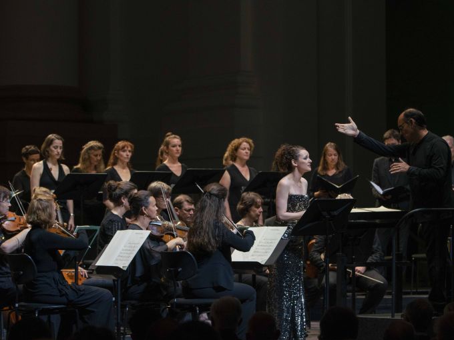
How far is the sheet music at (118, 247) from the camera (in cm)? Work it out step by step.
Opposite edges: (93, 268), (149, 231)
True span ≈ 48.8 cm
Span in pixels = sqrt((149 - 93)^2 + (268 - 231)^2) = 67 px
Focal length ≈ 1880 px
Distance = focal length * true span / span in pixels = 1880 * 48.8 / 67 = 1369.3 cm
